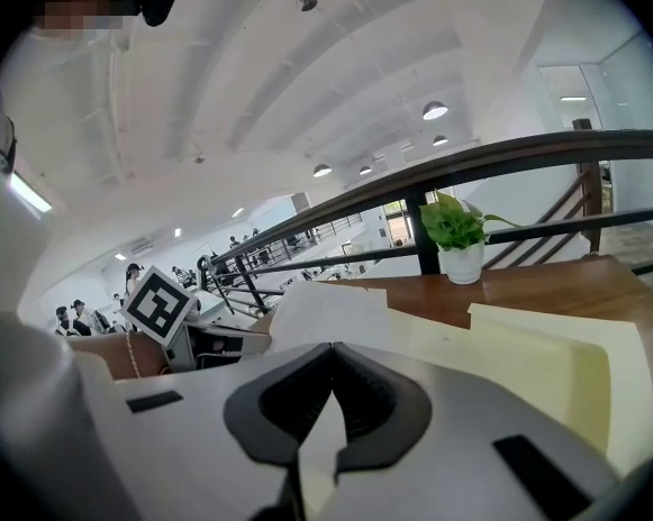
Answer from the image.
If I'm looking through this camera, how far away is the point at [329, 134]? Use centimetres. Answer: Somewhere near 420.6 centimetres.
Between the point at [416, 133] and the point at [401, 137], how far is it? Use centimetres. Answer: Roughly 48.6 centimetres.
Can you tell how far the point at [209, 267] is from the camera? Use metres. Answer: Its depth is about 1.760 metres.
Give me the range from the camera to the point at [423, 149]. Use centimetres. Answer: Roughly 445.2 centimetres.
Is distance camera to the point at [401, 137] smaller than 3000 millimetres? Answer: no
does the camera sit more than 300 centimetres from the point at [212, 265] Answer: no
